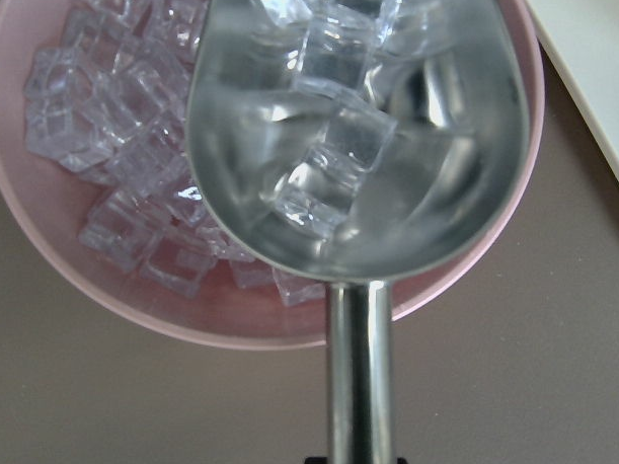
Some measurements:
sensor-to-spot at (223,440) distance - 23.9cm
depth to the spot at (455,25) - 12.8cm
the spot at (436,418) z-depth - 24.4cm
